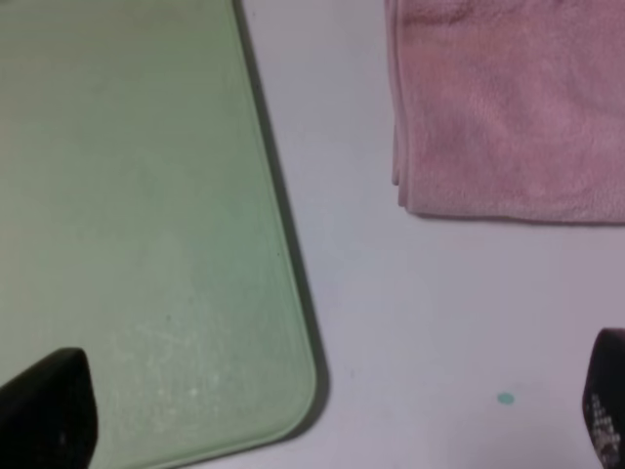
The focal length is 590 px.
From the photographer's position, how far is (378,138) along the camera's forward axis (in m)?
0.394

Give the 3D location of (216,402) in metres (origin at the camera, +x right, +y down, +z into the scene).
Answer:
(-0.060, 0.096, 0.350)

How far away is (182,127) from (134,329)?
0.142m

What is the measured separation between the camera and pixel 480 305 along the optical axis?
0.349 meters

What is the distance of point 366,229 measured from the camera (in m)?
0.375

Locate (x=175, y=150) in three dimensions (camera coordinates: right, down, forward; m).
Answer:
(-0.098, -0.060, 0.407)

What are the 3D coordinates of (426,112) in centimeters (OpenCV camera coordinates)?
(6.4, -7.5, 35.4)

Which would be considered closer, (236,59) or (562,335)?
(562,335)

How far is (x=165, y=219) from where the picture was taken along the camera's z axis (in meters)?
0.391

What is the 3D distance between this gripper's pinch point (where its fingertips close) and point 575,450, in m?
0.047

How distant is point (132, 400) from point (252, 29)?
0.376 metres

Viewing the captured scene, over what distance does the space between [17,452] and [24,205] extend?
366 millimetres

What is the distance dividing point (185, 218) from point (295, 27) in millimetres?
162

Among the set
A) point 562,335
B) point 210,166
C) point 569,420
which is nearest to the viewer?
point 569,420

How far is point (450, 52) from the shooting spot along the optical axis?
373 millimetres

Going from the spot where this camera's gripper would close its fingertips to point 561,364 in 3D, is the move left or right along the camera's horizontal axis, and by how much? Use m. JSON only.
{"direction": "right", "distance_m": 0.039}

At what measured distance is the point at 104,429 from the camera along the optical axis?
9.9cm

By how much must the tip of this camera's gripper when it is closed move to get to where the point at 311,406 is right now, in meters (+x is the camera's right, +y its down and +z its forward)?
(-0.007, 0.067, 0.219)

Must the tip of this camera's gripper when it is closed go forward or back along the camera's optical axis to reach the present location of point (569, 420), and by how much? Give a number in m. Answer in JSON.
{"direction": "back", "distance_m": 0.024}

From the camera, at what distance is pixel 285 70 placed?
422mm

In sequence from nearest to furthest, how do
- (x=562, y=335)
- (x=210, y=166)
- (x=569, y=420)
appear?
1. (x=569, y=420)
2. (x=562, y=335)
3. (x=210, y=166)

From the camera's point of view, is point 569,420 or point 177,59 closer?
point 569,420

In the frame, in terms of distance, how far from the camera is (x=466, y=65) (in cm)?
36.8

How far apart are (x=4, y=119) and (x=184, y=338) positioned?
0.722 feet

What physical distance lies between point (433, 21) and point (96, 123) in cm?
24.1

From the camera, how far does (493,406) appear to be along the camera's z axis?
0.331 m

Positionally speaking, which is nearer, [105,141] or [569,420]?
[569,420]
